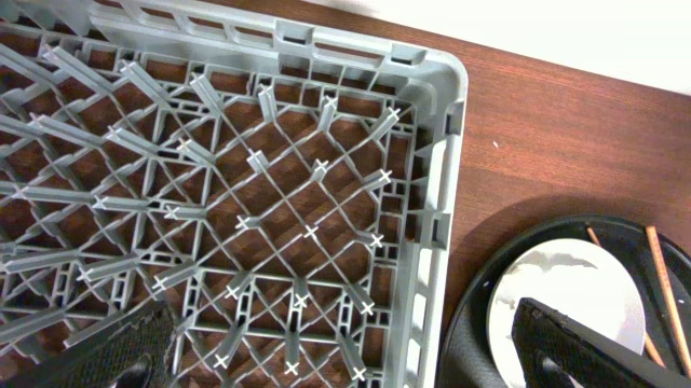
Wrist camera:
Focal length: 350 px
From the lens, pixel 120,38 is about 0.32 m away.
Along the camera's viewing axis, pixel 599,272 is 0.39 m out.
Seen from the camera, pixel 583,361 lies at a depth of 0.07 m.
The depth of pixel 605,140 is 0.43 m.
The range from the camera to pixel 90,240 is 0.32 m.
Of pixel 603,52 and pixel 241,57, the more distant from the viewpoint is pixel 603,52.
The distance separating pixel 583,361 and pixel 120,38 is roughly 0.40 m.
